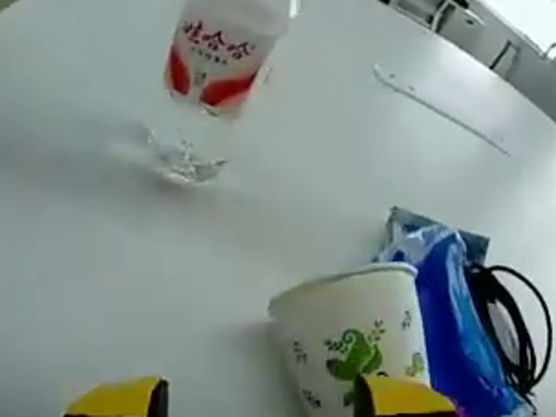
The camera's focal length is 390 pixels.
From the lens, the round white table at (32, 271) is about sixteen centimetres away.
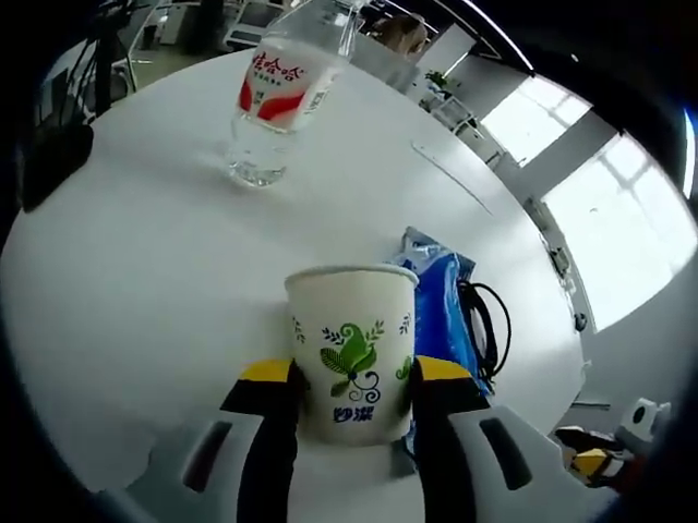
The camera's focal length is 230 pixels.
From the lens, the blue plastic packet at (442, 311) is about sixteen centimetres away.
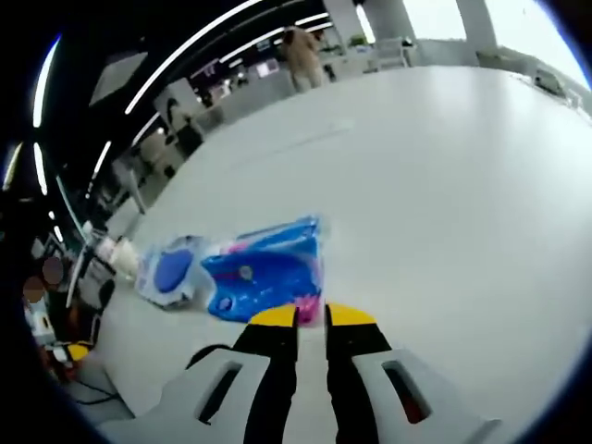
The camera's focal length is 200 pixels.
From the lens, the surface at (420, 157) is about twenty-two centimetres away.
